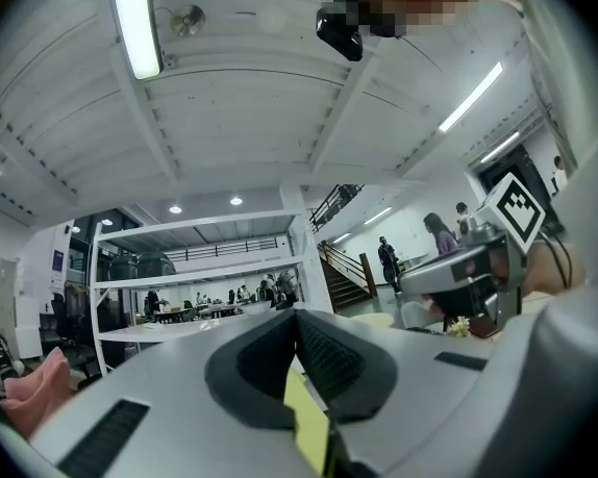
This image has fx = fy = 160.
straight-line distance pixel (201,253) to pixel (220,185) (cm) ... 568
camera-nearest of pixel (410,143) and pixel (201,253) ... pixel (410,143)
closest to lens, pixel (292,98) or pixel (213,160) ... pixel (292,98)
